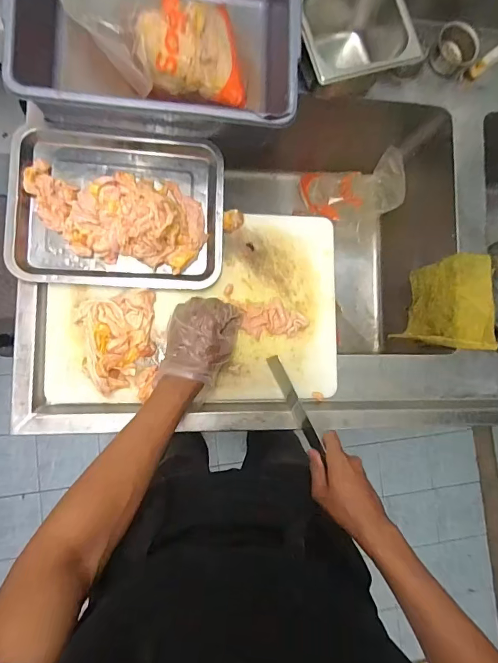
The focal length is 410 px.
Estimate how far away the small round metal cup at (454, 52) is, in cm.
71.9
